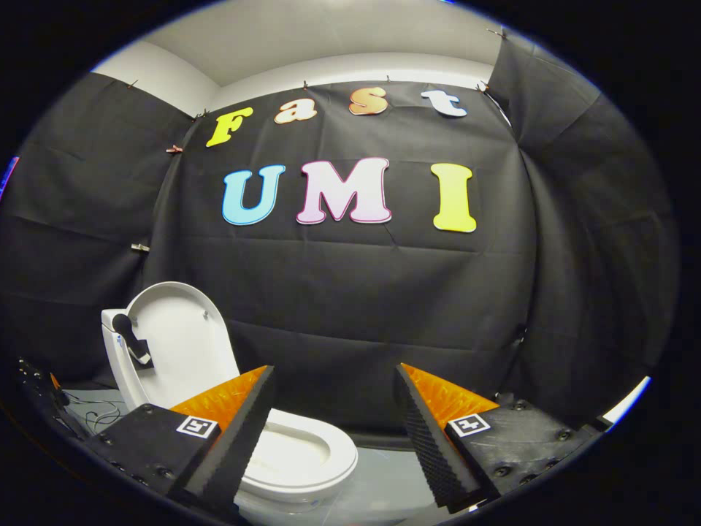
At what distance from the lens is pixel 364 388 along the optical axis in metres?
0.744

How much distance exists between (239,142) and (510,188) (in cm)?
136.3

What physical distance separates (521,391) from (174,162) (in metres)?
2.300

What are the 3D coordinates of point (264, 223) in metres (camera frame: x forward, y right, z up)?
(0.929, -0.350, 0.191)

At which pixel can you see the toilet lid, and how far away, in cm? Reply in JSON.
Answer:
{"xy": [181, 340], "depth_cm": 46.1}

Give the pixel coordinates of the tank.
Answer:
(117, 357)

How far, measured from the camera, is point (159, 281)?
98.3cm

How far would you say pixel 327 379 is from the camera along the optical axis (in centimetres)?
77.1

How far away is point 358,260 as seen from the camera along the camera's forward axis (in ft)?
2.699

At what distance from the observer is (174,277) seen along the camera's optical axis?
100.3 cm

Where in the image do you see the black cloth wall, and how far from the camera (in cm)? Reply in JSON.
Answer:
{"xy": [339, 293], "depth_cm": 81.5}

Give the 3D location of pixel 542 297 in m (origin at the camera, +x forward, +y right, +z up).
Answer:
(0.622, 0.670, -0.126)

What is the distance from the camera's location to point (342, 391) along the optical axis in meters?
0.756

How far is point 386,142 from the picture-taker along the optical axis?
889 mm

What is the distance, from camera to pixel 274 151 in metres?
1.001

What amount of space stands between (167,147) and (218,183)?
2.295 ft

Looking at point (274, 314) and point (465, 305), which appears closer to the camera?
point (465, 305)

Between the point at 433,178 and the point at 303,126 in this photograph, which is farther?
the point at 303,126

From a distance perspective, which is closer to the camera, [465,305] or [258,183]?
[465,305]

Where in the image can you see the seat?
(303, 456)

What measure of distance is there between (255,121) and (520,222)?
1.464m
